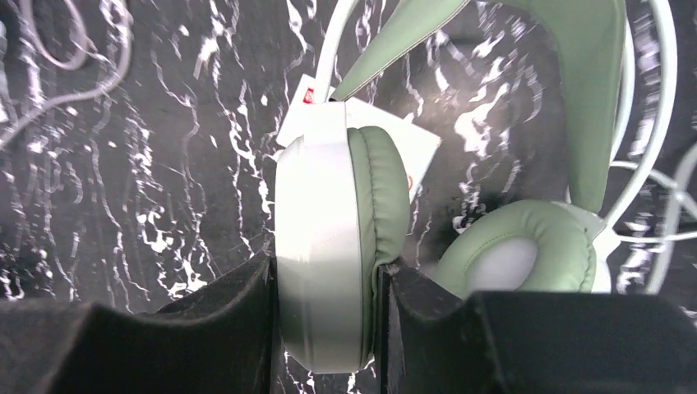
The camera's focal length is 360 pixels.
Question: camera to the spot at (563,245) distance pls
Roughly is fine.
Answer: In camera coordinates, the spot at (563,245) has a depth of 177 mm.

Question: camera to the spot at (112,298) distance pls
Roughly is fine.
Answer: In camera coordinates, the spot at (112,298) has a depth of 363 mm.

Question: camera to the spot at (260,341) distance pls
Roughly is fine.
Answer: In camera coordinates, the spot at (260,341) has a depth of 91 mm.

